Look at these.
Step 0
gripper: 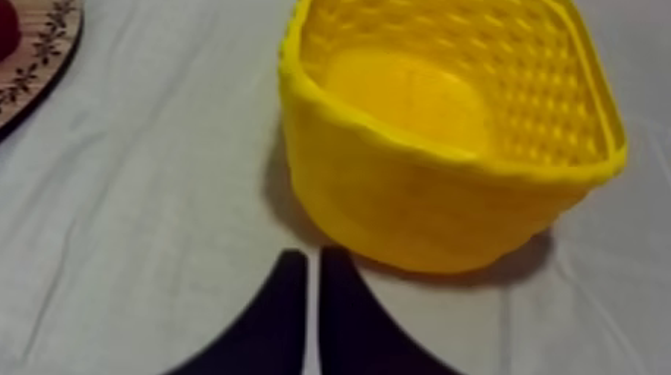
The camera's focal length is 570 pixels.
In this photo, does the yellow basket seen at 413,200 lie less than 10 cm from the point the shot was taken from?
no
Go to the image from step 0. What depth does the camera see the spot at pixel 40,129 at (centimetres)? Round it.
32 cm
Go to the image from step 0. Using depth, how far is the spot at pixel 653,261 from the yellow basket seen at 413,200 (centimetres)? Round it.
23 cm
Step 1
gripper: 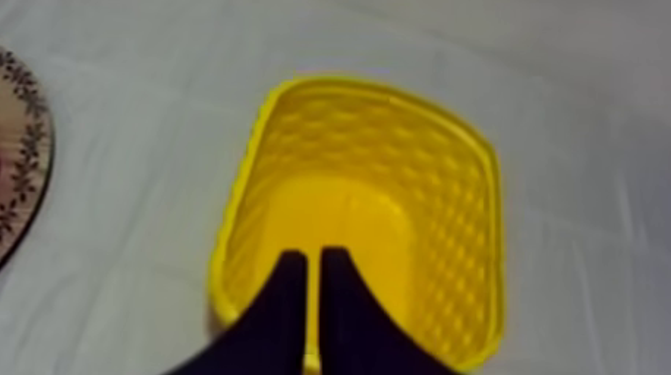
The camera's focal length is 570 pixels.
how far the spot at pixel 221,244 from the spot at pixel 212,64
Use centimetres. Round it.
27 cm
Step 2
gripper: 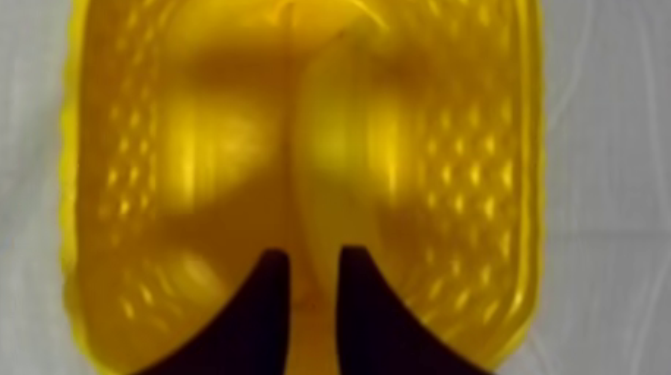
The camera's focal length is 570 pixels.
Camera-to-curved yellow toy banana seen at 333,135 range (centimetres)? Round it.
30 cm
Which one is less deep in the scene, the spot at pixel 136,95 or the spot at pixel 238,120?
the spot at pixel 136,95
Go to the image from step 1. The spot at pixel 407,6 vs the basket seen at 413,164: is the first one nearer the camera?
no
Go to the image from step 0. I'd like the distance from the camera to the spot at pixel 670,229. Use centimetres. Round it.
38 cm
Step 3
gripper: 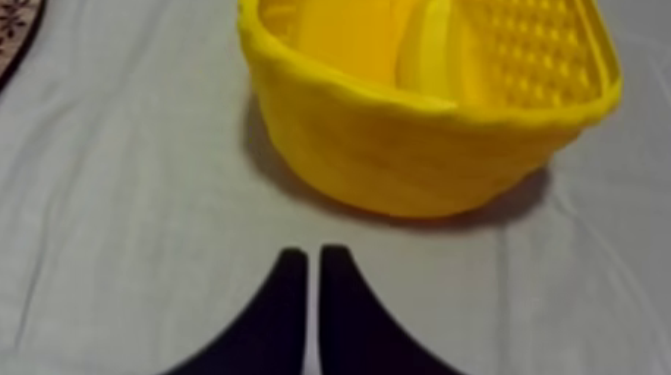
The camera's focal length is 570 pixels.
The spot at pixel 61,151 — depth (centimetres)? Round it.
29 cm
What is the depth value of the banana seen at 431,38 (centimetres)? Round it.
37 cm
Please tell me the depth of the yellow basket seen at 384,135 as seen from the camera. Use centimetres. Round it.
23 cm
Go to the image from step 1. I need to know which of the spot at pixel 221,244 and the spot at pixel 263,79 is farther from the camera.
the spot at pixel 263,79
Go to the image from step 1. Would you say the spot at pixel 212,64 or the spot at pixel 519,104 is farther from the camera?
the spot at pixel 519,104
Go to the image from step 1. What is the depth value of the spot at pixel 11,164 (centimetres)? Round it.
40 cm
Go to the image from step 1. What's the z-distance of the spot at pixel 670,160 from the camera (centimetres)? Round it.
63 cm
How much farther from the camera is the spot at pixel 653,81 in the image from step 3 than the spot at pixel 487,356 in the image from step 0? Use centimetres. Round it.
12 cm
